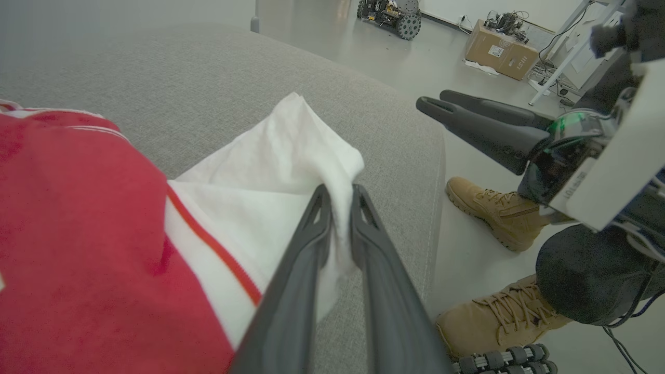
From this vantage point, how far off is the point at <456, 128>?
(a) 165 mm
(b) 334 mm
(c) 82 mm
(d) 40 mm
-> (a) 165 mm
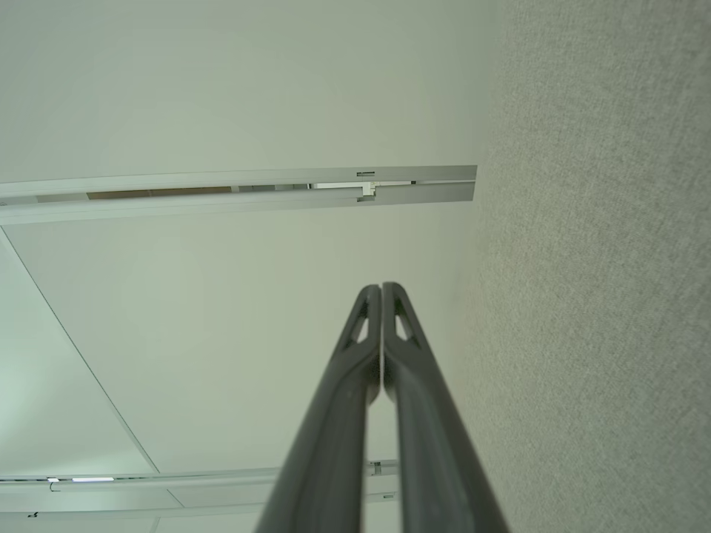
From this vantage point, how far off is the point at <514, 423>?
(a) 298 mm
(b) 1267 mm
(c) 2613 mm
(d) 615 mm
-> (a) 298 mm
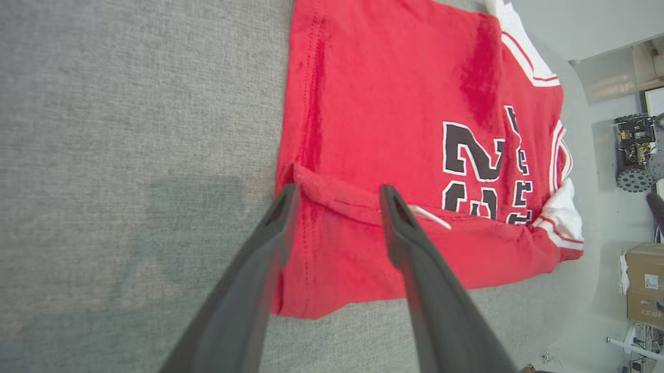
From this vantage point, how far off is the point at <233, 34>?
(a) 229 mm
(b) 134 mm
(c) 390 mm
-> (b) 134 mm
